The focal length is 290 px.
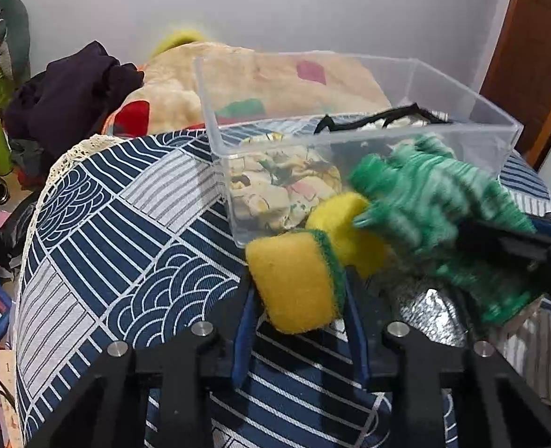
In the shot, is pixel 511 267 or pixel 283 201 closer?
pixel 511 267

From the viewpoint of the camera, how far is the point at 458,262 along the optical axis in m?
0.115

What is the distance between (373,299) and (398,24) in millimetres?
1877

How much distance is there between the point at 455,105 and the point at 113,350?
33.3 cm

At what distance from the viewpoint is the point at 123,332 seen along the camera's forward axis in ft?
0.439

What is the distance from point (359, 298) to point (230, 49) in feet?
2.459

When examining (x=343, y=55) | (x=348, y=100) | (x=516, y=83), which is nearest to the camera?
(x=343, y=55)

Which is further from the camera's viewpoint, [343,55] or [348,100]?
[348,100]

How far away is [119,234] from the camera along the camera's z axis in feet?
0.591

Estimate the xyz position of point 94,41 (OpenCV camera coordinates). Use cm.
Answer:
(-49.8, -46.4, 54.1)

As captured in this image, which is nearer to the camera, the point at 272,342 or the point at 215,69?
the point at 272,342

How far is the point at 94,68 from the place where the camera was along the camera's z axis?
1.489ft

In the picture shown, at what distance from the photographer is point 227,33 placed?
3.973 feet

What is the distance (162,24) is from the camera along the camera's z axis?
42.66 inches

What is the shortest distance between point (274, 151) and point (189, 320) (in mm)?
97

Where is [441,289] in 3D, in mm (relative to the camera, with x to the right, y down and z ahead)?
(89, 37, 137)

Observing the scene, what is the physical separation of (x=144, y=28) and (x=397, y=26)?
4.732 ft

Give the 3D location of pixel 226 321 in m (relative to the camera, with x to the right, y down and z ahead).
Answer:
(-0.016, 0.031, 0.087)

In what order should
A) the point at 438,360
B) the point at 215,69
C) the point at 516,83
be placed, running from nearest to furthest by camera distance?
1. the point at 438,360
2. the point at 215,69
3. the point at 516,83

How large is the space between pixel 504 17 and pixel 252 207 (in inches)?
101.61

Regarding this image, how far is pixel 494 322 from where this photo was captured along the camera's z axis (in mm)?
95

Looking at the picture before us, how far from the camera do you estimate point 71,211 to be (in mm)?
190

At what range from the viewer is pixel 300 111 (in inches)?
11.53
